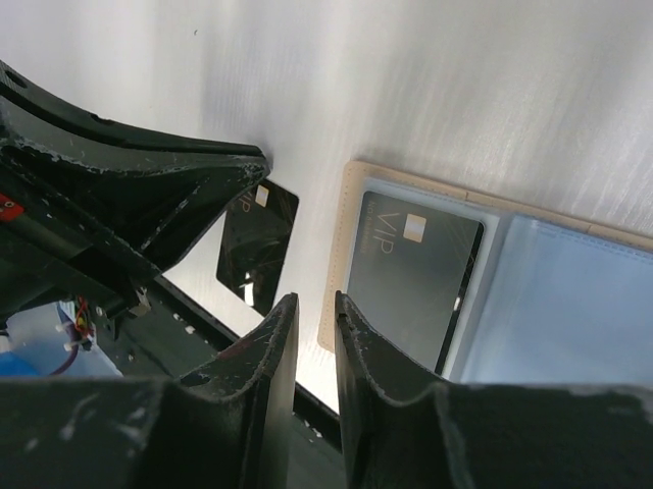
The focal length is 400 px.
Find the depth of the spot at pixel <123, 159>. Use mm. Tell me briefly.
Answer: Estimated at 159 mm.
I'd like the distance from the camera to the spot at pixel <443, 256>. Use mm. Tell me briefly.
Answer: 165 mm.
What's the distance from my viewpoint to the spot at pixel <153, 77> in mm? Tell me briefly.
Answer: Looks like 268 mm.
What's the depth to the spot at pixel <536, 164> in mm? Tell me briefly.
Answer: Estimated at 143 mm.
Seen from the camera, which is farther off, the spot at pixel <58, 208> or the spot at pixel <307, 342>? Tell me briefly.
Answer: The spot at pixel <307, 342>, by depth.
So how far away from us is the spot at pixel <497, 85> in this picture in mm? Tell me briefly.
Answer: 145 mm.
